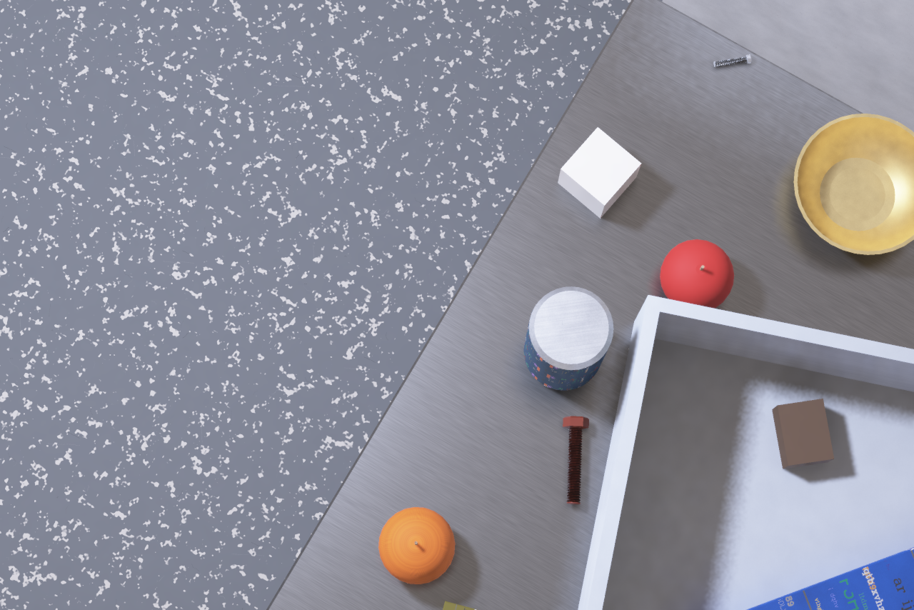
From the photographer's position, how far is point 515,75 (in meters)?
2.361

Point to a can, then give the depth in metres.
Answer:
(568, 338), 1.489 metres

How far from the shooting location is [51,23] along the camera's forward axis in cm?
237.4

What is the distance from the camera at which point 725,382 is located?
1603 millimetres

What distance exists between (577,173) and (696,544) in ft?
1.054

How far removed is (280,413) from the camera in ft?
7.497

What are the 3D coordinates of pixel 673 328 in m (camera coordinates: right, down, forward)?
(0.174, 0.019, 1.549)

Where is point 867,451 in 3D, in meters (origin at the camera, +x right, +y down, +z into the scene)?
(0.341, 0.122, 1.592)

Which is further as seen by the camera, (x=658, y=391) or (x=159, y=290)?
(x=159, y=290)

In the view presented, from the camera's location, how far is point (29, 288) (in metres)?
2.313

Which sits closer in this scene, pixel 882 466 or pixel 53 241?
pixel 882 466

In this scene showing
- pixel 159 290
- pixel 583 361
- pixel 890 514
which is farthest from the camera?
pixel 159 290

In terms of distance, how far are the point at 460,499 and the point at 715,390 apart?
0.231 metres

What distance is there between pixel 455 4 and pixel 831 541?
102.8 cm

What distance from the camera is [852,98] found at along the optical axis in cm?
204.6

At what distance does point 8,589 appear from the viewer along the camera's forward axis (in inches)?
88.47

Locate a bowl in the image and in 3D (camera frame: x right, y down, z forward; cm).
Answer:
(858, 183), at (34.2, -10.3, 163.3)

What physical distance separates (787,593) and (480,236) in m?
0.853

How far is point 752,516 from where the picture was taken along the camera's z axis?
1.582 metres
